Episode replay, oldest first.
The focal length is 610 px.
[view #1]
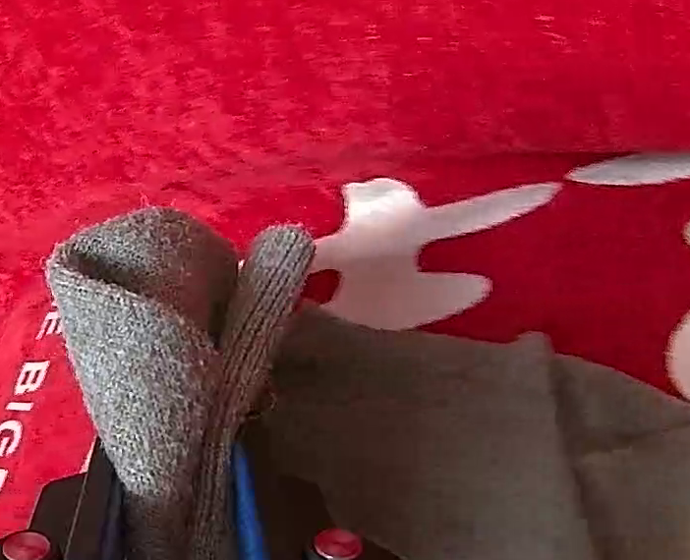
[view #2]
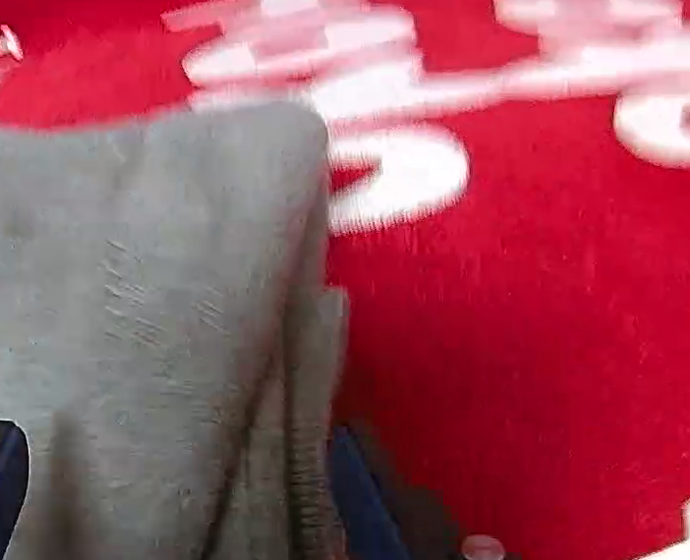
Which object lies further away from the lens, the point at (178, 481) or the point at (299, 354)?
The point at (299, 354)

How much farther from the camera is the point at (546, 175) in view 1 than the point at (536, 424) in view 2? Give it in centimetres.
10.3 centimeters

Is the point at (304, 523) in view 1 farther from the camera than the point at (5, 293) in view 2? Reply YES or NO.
NO

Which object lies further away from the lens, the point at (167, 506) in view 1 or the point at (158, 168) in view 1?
The point at (158, 168) in view 1

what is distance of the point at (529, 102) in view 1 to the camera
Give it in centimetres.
20.2 centimeters

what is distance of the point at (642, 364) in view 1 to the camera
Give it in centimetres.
20.6 centimeters

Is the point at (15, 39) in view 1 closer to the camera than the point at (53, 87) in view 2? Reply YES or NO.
YES

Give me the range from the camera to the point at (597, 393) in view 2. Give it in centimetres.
17.3 centimeters

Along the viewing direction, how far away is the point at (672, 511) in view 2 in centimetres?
14.9 centimeters

